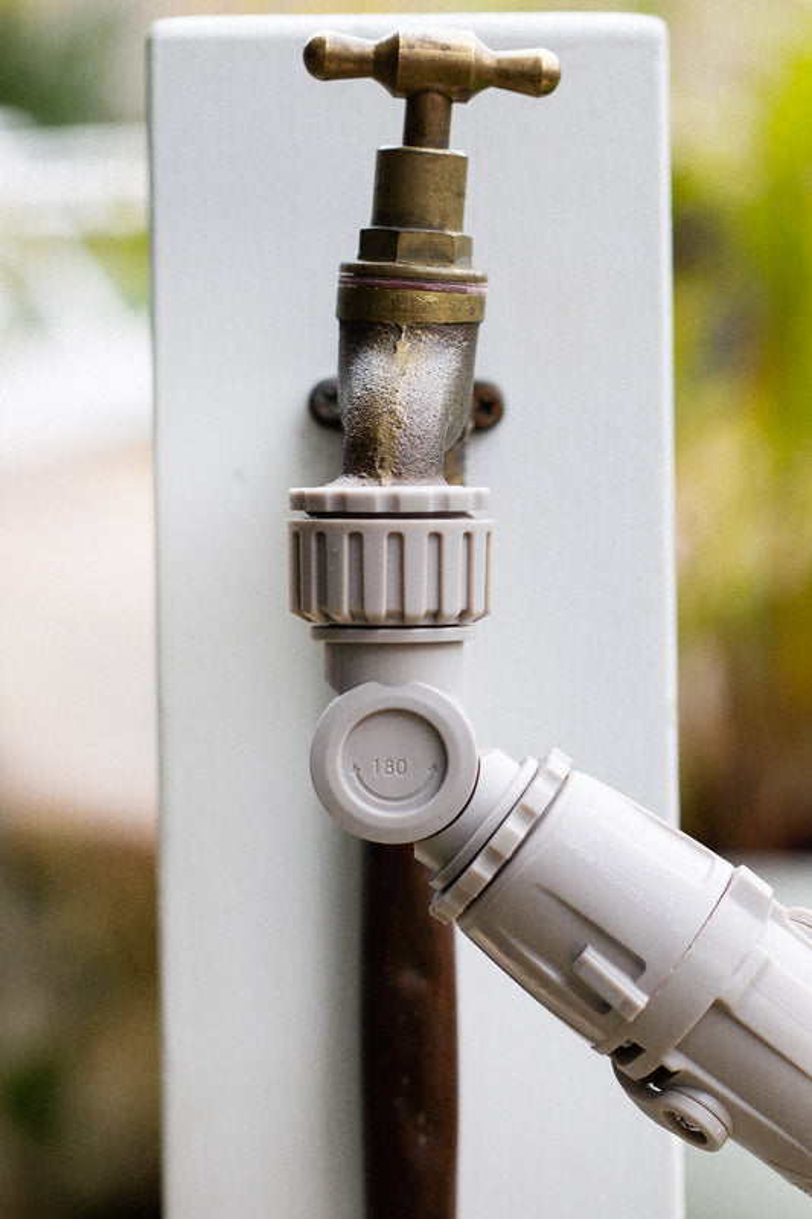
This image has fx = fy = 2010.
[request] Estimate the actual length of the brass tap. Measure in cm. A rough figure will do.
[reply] The overall length of the brass tap works out to 11 cm.
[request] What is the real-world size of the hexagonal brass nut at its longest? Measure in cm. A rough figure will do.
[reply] The maximum extent of the hexagonal brass nut is roughly 3 cm.
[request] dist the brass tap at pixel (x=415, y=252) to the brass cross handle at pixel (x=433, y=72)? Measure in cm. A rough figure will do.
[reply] distance from the brass tap at pixel (x=415, y=252) to the brass cross handle at pixel (x=433, y=72) is roughly 4 cm
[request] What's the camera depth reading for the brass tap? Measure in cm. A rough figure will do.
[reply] The estimated depth of the brass tap from the camera is 48 cm.
